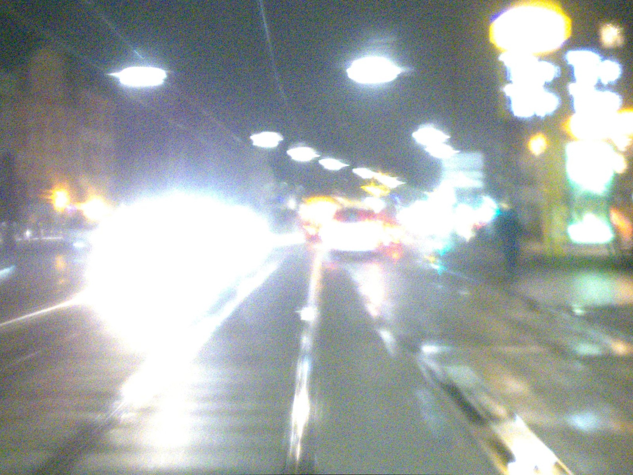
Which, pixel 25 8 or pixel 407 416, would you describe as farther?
pixel 25 8

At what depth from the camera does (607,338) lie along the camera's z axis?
18.1 m

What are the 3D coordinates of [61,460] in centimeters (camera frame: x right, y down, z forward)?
(-165, 143, 879)

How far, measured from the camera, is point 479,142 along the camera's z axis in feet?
199

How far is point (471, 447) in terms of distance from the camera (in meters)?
9.37

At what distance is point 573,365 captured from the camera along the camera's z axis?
1451 cm

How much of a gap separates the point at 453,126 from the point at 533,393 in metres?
49.4

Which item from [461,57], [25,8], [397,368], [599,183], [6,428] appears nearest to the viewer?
[6,428]

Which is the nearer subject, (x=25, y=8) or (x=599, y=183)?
(x=25, y=8)

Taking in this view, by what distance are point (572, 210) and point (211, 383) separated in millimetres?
29981

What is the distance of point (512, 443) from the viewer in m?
9.66

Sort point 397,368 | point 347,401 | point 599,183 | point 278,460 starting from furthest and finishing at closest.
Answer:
point 599,183
point 397,368
point 347,401
point 278,460

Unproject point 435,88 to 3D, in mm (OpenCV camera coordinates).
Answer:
(5346, -6637, 60597)

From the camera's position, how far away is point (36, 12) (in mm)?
34581

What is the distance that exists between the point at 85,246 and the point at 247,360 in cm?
5436

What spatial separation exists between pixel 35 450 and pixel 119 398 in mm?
2769

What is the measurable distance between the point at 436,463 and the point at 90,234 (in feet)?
199

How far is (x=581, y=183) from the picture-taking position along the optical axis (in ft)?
123

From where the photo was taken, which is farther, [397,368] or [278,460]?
[397,368]

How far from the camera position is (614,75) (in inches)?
1721

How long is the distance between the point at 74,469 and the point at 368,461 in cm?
187

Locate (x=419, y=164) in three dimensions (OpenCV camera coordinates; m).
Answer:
(4.65, -3.29, 61.25)

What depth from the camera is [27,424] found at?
33.0ft
